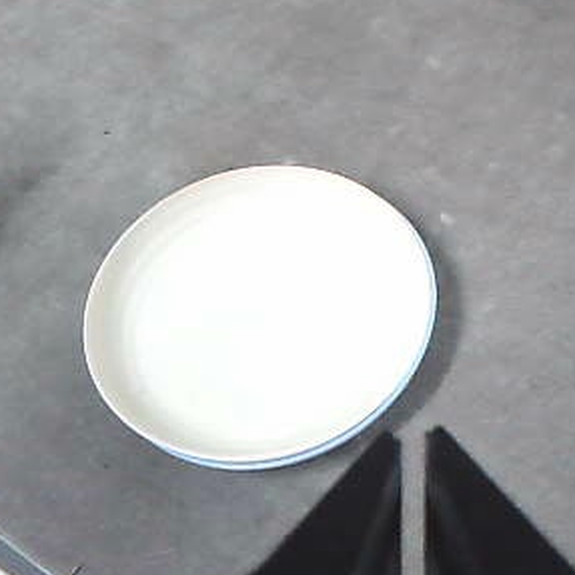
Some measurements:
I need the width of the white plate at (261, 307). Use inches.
approx. 7.7 inches

